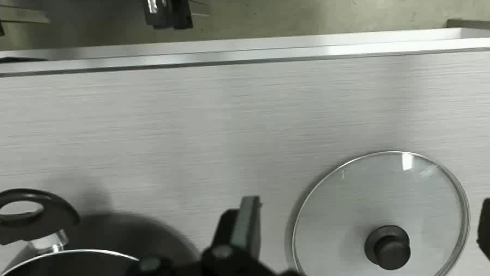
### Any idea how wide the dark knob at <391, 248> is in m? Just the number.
0.057

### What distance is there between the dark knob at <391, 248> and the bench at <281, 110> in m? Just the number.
0.220

